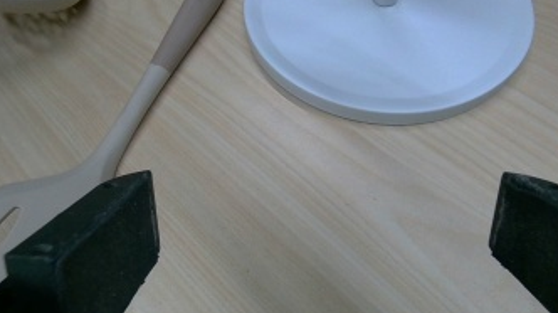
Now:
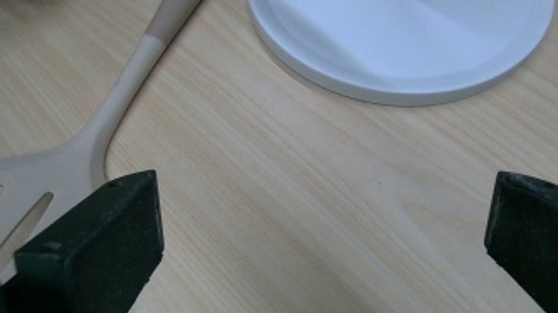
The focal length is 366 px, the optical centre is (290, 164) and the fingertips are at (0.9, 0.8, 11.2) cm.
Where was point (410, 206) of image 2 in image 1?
[404, 219]
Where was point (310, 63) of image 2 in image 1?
[305, 86]
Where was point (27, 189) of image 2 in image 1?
[42, 210]
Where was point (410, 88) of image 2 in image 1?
[401, 107]
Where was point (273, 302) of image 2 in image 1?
out of view
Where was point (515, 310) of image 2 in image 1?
out of view
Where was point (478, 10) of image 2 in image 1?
[462, 33]
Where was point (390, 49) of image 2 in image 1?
[381, 71]
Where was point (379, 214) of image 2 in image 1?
[374, 228]
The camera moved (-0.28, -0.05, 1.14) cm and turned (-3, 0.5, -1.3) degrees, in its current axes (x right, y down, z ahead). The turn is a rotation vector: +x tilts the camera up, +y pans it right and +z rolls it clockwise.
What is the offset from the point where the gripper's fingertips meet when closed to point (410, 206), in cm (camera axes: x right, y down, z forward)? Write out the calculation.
Same point in image 1: (404, 219)
Lens distortion: small
Corrected for the turn = (404, 219) rotated by (3, -0.5, 1.3) degrees = (399, 202)
Parallax in x = 399 - 410 = -11 px
Pixels from centre = 399 - 290 = 109 px
Depth = (focal length · move right - pixels from centre · move ahead) / parallax = (366 · (-0.28) - 109 · 1.14) / (-11) = (-102.48 - 124.26) / (-11) = -226.74 / (-11) = 20.6 cm
Right of the camera = (x - centre x) · depth / focal length = (410 - 290) · 20.6 / 366 = 6.8 cm
Down from the camera = (y - centre y) · depth / focal length = (206 - 164) · 20.6 / 366 = 2.4 cm
Offset = (right, down, depth) - fingertips = (6.8, 2.4, 20.6) - (0.9, 0.8, 11.2) = (5.9, 1.6, 9.4) cm
Between the fingers? no
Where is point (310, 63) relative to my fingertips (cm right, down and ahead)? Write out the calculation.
Same point in image 1: (305, 86)
Lens distortion: small
Corrected for the turn = (305, 86) rotated by (3, -0.5, 1.3) degrees = (304, 66)
Parallax in x = 304 - 310 = -6 px, too small to triangulate
Estimated depth ≈ 22.1 cm
Right of the camera = (x - centre x) · depth / focal length = (310 - 290) · 22.1 / 366 = 1.2 cm
Down from the camera = (y - centre y) · depth / focal length = (63 - 164) · 22.1 / 366 = -6.1 cm
Offset = (right, down, depth) - fingertips = (1.2, -6.1, 22.1) - (0.9, 0.8, 11.2) = (0.3, -6.9, 10.9) cm
Between the fingers? no
